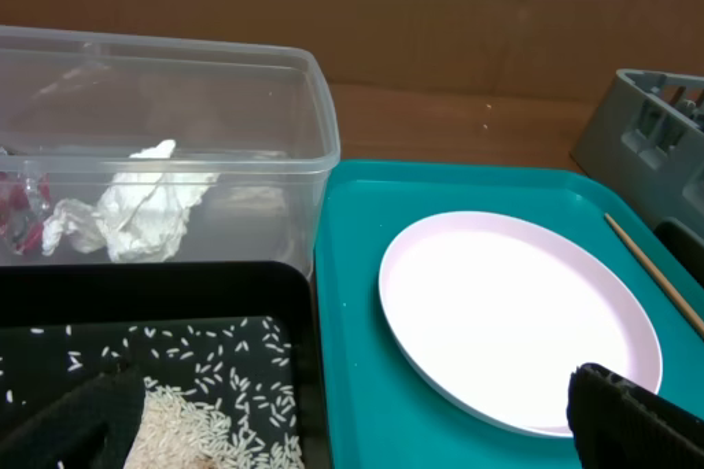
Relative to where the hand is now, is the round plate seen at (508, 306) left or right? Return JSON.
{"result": "right"}
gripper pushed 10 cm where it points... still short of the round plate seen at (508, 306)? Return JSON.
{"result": true}
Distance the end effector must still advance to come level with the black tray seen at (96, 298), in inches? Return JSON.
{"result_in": 5.5}
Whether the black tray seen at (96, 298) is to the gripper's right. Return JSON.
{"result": false}
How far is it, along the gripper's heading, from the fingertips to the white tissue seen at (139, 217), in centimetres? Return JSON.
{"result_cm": 16.0}
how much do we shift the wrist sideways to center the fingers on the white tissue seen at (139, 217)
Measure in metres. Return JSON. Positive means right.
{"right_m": -0.126}
